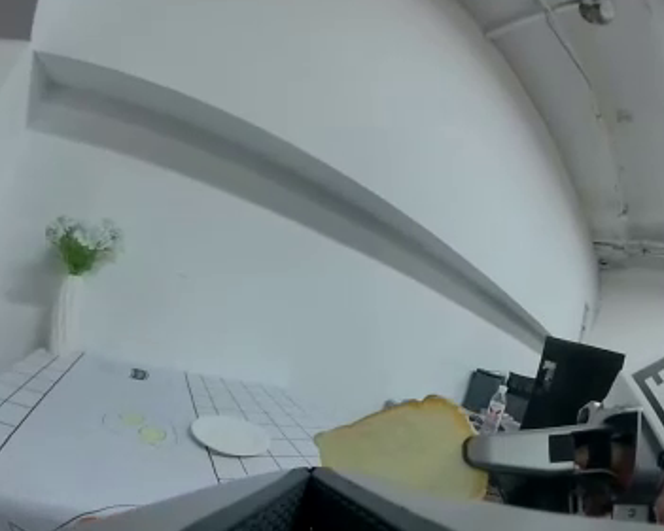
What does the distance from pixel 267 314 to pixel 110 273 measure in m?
0.494

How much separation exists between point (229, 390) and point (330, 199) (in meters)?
0.741

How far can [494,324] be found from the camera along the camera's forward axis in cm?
178.0

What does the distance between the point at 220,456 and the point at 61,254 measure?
60.6cm

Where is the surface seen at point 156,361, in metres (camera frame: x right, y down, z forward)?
(-0.522, 0.266, 0.720)

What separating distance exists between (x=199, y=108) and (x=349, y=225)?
2.091ft

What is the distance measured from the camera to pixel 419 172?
1.125m

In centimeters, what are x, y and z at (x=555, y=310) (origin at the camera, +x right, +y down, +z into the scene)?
(198.9, 30.8, 218.8)

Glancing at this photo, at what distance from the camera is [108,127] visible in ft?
2.219

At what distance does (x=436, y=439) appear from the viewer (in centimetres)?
18.6

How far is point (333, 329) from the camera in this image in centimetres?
106.4

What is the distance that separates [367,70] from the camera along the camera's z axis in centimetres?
100.5

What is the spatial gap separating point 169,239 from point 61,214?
1.026 ft

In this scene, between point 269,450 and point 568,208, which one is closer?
point 269,450

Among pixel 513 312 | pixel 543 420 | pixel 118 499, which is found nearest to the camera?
pixel 118 499

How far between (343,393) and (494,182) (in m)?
1.374

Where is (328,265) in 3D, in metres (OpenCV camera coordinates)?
(-0.014, -0.001, 1.057)

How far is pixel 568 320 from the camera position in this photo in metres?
2.518

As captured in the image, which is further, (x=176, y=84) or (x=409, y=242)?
(x=409, y=242)

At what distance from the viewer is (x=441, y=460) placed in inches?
6.83

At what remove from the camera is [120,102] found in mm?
688

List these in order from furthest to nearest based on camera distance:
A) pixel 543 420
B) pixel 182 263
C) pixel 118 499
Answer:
1. pixel 543 420
2. pixel 182 263
3. pixel 118 499

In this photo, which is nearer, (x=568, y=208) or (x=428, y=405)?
(x=428, y=405)
